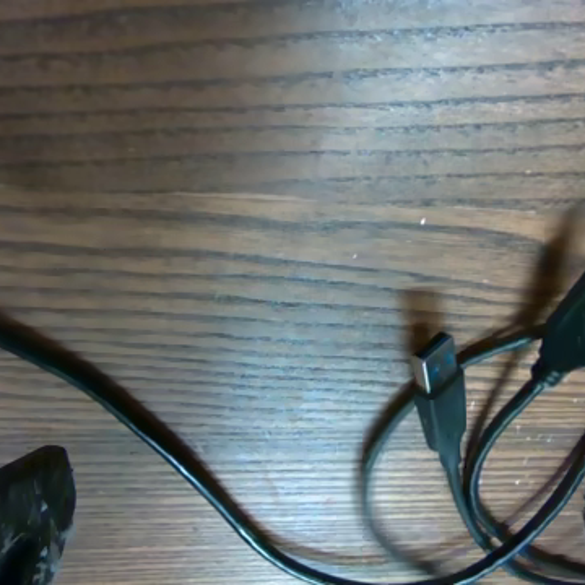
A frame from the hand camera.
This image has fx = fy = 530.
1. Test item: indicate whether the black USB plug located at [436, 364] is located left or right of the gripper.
Right
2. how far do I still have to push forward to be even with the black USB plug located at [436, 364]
5.5 centimetres
